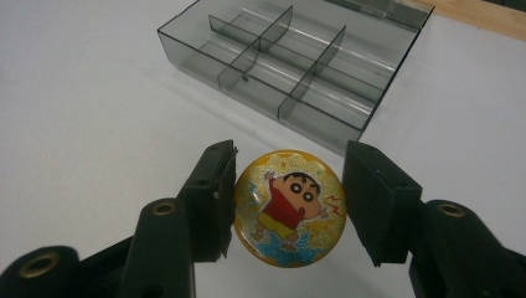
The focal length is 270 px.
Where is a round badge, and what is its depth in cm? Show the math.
Pixel: (289, 196)
Opposite edges: (290, 150), (290, 267)
Size in pixels = 267 - 150 = 117 px
Real size ≈ 3.7 cm
Depth = focal length · real size / size in pixels = 270 · 3.7 / 117 = 8.5 cm
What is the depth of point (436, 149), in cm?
21.4
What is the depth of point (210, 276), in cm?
16.9
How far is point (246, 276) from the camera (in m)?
0.169
